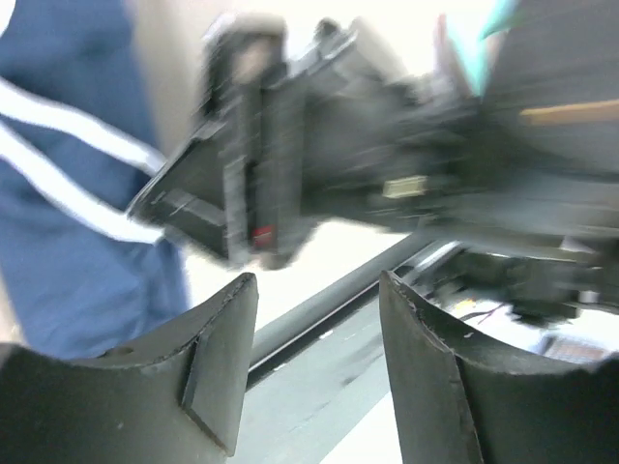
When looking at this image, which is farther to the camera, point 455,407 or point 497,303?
point 497,303

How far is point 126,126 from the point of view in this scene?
19.9cm

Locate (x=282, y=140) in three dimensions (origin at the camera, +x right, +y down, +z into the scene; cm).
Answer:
(-1.1, -3.3, 13.4)

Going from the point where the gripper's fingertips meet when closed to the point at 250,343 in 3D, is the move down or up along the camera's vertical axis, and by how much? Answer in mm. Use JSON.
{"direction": "down", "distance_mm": 20}

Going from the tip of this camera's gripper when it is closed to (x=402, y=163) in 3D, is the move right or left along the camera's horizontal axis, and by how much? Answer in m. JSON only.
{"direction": "right", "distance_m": 0.031}

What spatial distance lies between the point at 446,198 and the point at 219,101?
0.298 ft

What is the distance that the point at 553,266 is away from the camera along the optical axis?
36.8 centimetres

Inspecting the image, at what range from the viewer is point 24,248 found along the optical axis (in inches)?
7.11

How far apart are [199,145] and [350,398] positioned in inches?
11.46

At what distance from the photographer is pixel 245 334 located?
0.403 ft

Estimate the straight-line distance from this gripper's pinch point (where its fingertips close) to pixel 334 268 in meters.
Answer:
0.184

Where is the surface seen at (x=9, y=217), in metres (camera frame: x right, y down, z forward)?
(-0.143, -0.007, 0.175)

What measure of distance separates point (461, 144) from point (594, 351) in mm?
750

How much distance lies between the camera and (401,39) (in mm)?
354

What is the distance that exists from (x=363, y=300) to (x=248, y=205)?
23.6 centimetres

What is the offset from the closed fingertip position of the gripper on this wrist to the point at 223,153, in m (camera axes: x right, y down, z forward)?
(-0.037, -0.051, 0.002)

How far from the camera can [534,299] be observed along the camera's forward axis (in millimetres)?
377

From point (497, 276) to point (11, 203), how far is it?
433 millimetres

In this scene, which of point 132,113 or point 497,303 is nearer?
point 132,113

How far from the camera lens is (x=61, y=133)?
0.177m

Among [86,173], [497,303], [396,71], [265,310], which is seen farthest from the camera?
[497,303]

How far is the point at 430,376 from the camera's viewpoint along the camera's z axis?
78 mm

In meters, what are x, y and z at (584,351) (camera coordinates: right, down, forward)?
(0.495, 0.218, 0.684)

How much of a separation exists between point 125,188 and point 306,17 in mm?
183

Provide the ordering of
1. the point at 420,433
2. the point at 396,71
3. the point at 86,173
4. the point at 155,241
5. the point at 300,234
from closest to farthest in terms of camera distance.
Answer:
1. the point at 420,433
2. the point at 300,234
3. the point at 86,173
4. the point at 155,241
5. the point at 396,71

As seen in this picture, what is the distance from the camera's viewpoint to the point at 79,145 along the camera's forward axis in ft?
0.600

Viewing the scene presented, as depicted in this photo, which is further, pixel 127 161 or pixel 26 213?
pixel 127 161
